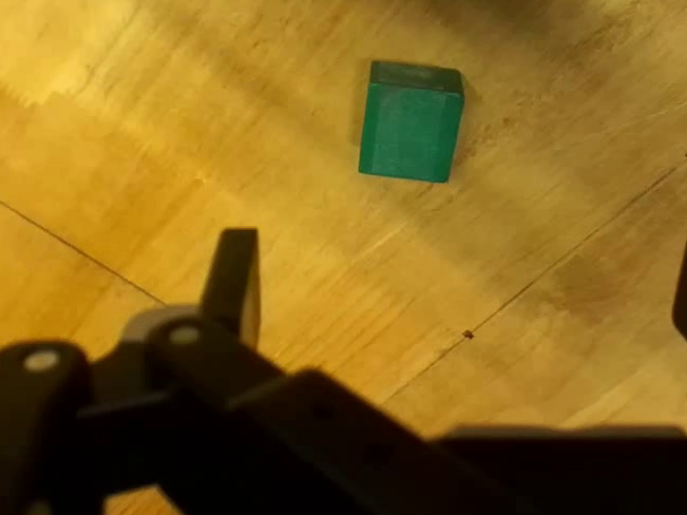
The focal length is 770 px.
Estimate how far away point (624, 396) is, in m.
0.40
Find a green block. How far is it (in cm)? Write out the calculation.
Location: (412, 118)
Opposite edges: (404, 177), (419, 65)
Span in pixels = sqrt((419 - 404)**2 + (177 - 65)**2) = 113 px
True span ~ 4.6 cm
Depth = focal length * true span / span in pixels = 770 * 4.6 / 113 = 31.3 cm
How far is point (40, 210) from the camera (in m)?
0.37
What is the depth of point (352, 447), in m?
0.08
